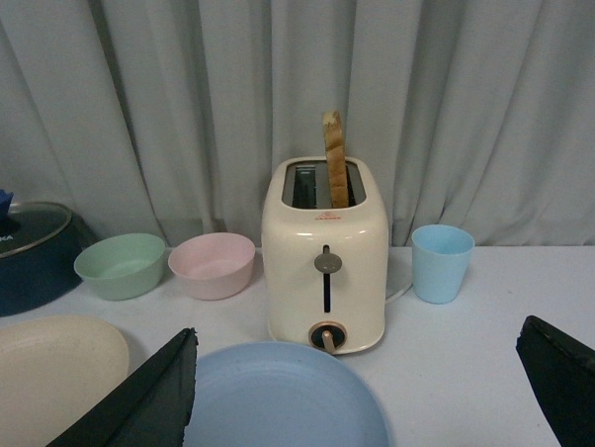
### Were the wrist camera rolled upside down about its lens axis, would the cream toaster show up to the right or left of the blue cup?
right

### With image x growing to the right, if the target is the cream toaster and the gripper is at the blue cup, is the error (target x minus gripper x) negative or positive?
negative

